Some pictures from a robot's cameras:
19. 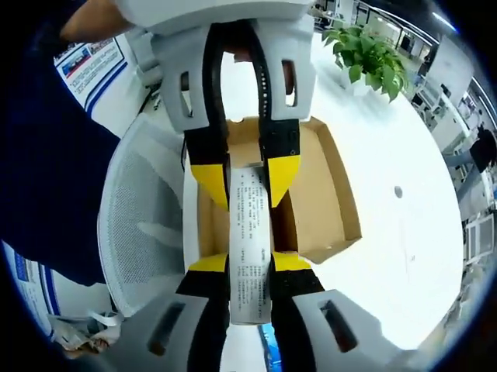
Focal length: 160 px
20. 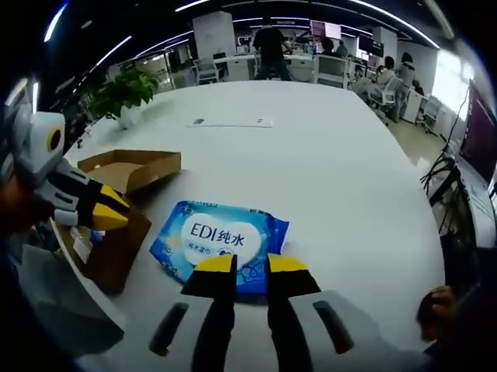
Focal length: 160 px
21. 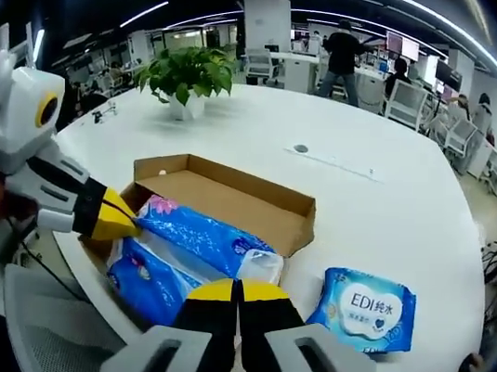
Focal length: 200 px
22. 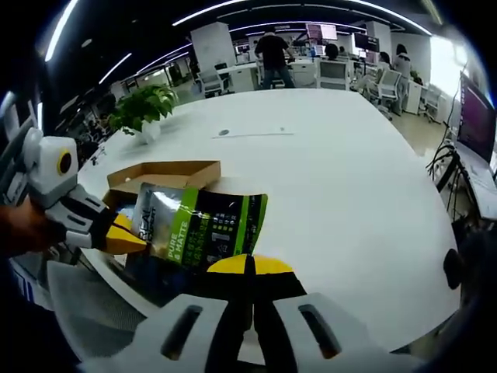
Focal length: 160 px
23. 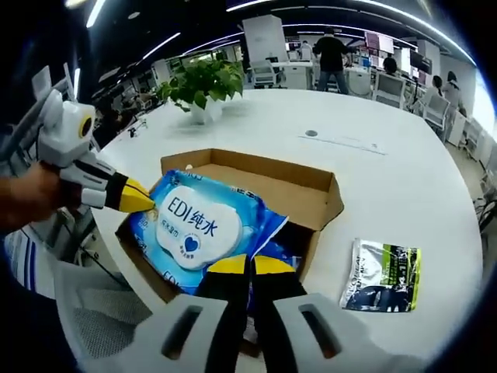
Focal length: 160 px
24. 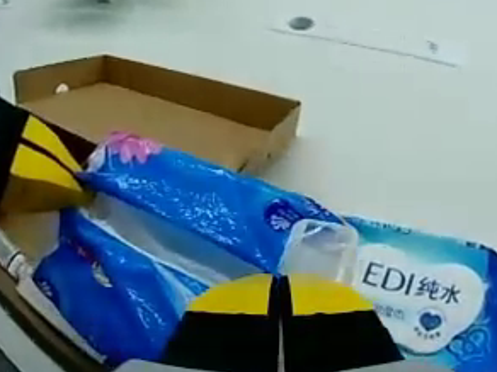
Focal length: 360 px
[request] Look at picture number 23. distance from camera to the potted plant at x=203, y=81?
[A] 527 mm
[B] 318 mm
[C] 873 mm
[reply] A
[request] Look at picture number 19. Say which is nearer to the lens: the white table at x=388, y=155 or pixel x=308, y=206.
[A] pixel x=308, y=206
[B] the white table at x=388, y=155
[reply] A
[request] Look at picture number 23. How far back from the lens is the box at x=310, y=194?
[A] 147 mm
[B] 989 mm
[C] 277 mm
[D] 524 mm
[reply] C
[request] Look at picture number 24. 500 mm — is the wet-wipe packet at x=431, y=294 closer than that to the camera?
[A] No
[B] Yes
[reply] B
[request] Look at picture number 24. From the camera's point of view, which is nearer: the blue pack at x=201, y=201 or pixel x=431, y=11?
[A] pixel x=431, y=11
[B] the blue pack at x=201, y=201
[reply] B
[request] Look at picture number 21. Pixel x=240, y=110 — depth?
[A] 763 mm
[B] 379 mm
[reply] A
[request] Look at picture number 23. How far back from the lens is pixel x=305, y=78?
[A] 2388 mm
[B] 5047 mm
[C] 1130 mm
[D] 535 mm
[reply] A
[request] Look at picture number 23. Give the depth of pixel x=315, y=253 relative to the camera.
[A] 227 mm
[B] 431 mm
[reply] A
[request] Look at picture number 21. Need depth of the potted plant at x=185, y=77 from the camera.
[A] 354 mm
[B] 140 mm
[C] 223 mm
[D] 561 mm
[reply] D
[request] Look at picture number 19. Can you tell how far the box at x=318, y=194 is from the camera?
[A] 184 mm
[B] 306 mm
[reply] B
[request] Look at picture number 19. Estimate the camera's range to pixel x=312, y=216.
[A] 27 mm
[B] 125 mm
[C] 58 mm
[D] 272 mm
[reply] D
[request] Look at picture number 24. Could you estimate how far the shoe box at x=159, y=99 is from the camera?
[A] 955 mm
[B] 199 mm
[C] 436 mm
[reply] C
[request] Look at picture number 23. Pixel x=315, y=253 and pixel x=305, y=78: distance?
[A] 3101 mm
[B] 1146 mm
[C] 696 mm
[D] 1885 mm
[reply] A
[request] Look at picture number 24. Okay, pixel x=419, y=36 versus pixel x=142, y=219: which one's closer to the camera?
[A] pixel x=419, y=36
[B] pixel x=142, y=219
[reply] B
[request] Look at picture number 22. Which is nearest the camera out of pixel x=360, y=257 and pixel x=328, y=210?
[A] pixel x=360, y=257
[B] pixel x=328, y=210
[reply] A
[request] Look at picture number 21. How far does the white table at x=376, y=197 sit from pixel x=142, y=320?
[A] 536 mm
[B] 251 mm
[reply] A
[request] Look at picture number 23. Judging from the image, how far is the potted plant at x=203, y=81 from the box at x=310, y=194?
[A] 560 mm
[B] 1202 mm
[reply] A
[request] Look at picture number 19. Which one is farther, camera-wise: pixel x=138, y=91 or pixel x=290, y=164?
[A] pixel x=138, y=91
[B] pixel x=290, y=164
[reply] A
